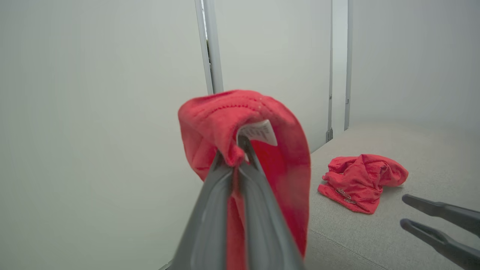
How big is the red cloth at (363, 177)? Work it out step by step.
True span ≈ 15.0 cm
Edge pixels: (347, 207), (376, 155)
Span in the image = √((376 − 347)² + (207 − 155)²) = 60 px
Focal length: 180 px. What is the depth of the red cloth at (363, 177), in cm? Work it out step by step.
Distance = focal length × true span ÷ span in the image = 180 × 15.0 ÷ 60 = 45.0 cm
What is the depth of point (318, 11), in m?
1.163
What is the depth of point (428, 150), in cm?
64.3
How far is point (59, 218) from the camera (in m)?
0.430
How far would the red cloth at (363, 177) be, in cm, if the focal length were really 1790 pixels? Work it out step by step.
Distance = focal length × true span ÷ span in the image = 1790 × 15.0 ÷ 60 = 447.5 cm
